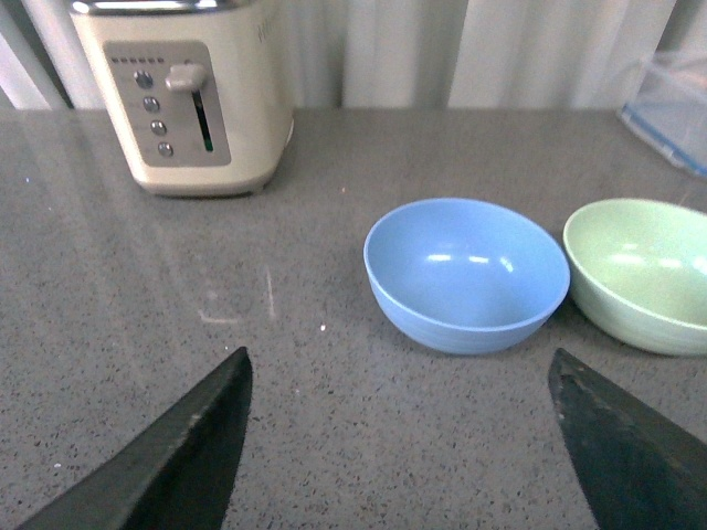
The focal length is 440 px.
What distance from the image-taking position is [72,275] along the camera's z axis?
367mm

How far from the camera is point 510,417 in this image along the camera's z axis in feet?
0.853

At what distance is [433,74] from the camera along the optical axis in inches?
24.69

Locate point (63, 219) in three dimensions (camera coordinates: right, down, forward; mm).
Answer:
(-286, -52, 431)

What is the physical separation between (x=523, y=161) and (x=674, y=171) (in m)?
0.166

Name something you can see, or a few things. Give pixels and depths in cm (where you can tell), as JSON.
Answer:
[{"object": "cream toaster", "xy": [182, 93], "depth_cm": 36.7}, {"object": "clear plastic container", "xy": [674, 105]}, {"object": "blue bowl", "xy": [466, 275], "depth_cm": 33.6}, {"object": "green bowl", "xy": [641, 271], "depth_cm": 33.9}]

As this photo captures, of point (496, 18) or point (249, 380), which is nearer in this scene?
point (249, 380)

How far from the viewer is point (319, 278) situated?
0.357 meters

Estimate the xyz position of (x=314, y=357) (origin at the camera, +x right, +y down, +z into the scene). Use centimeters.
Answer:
(-2.6, 5.7, 29.6)

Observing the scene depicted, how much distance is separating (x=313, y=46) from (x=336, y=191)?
0.275m

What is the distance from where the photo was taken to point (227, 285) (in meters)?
0.353

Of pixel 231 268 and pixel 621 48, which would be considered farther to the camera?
pixel 621 48

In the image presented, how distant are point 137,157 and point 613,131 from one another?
571 mm

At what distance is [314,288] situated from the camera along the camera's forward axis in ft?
1.141

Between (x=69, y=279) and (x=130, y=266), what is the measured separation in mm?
49

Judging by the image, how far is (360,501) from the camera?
0.226 metres

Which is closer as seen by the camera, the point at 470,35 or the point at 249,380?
the point at 249,380

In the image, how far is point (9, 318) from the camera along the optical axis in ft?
1.078
